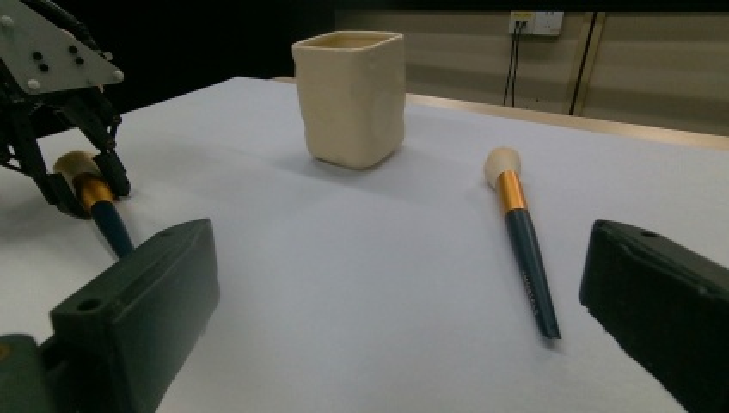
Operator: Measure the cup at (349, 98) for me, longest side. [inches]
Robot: 5.4
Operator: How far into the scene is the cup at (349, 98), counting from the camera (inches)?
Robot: 12.1
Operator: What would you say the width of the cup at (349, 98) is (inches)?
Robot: 3.8
